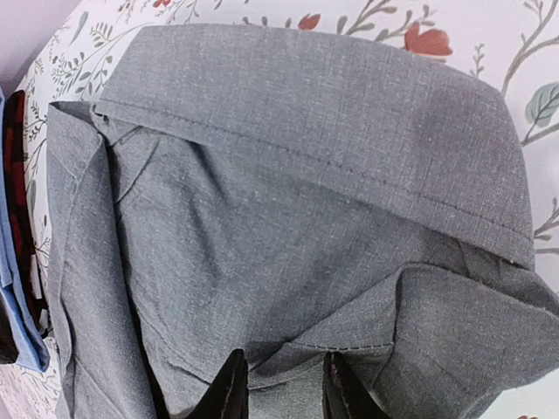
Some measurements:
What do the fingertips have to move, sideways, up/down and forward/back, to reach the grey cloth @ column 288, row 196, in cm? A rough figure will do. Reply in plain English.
That's 0 cm right, 5 cm up and 2 cm forward.
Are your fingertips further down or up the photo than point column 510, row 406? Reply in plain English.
In the photo, the fingertips appear further up.
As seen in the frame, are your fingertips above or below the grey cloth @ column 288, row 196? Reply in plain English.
The fingertips appear below the grey cloth @ column 288, row 196 in the frame.
